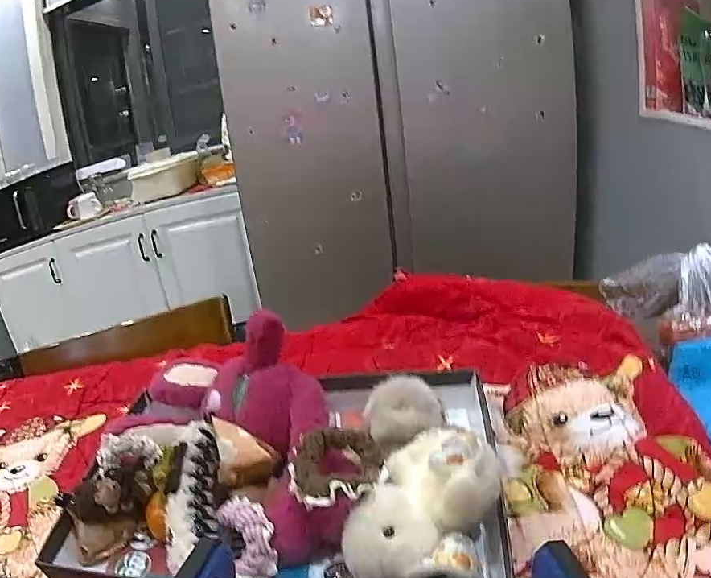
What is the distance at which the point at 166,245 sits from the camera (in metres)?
1.737

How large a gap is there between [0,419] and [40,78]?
2020mm

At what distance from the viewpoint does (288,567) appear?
0.265 metres

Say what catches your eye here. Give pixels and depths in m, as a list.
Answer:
- magenta plush (271,410): 0.337 m
- white plush (416,514): 0.237 m
- fridge (392,80): 1.154 m

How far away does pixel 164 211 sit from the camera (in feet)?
5.591

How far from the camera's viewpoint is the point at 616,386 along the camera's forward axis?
393 millimetres

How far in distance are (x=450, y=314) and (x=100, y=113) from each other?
2.187 meters

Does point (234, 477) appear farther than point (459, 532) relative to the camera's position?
Yes

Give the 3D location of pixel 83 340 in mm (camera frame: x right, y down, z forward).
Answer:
(-436, 60, 708)

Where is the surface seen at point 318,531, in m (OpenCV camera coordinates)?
(-0.024, 0.142, 0.266)

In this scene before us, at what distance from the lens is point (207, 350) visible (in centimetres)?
56.1

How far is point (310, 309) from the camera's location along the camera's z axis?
1394 mm

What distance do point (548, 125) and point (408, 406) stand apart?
109.3cm

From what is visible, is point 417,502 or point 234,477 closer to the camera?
point 417,502

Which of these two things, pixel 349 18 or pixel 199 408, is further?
pixel 349 18

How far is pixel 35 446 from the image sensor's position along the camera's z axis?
43.7 centimetres

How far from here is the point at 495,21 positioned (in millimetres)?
1078

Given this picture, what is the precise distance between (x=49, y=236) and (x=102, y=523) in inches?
71.05
